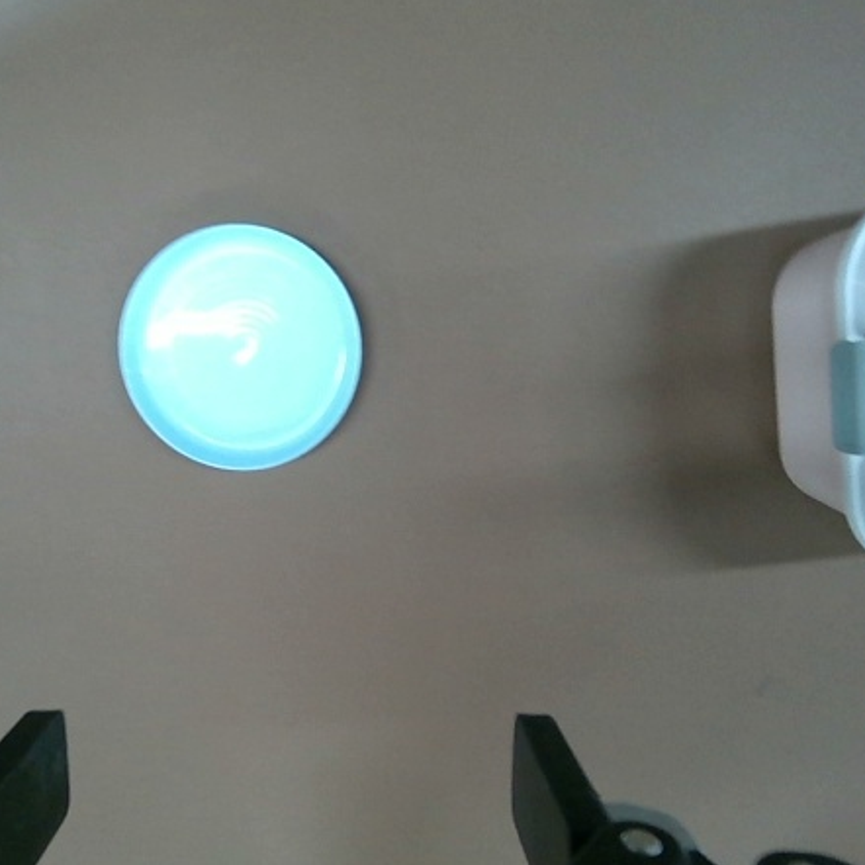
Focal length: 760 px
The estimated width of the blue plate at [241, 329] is 18.6 centimetres.
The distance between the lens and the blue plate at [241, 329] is 58.2 centimetres.
